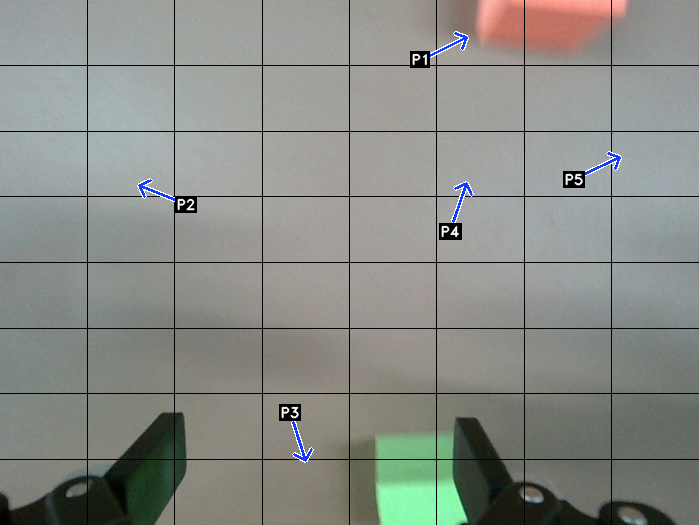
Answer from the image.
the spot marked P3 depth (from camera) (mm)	318
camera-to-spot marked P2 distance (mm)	305
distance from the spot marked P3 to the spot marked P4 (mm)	219
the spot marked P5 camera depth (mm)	291
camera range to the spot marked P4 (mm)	296
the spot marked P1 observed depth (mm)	287
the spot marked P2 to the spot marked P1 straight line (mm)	233
